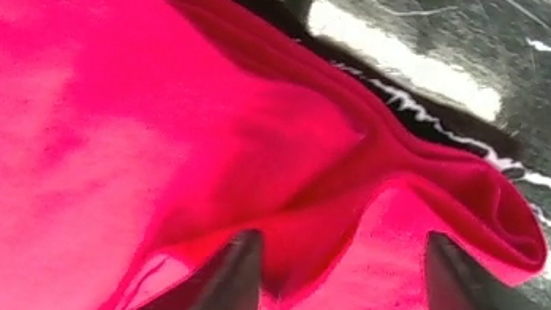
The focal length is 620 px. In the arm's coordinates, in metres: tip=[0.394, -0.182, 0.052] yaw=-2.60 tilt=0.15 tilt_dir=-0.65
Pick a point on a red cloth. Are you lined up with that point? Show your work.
Red cloth: at (64, 119)
Spot straight below the gripper: (345, 165)
Error right in the picture ~ -0.078 m
Error up in the picture ~ 0.010 m
Picture right, in the arm's axes = (cos(yaw), sin(yaw)) = (cos(-2.60), sin(-2.60)) = (-0.857, -0.516)
Picture up, in the arm's axes = (-sin(yaw), cos(yaw)) = (0.516, -0.857)
Move = error right * picture right + error up * picture up = -0.078 * (-0.857, -0.516) + 0.010 * (0.516, -0.857) = (0.072, 0.032) m
New position = tip + move = (0.394, -0.182) + (0.072, 0.032) = (0.466, -0.150) m
Distance to move = sqrt(0.072**2 + 0.032**2) = 0.079 m
Lined up (within 0.02 m)? 0.079 >= 0.02, so no
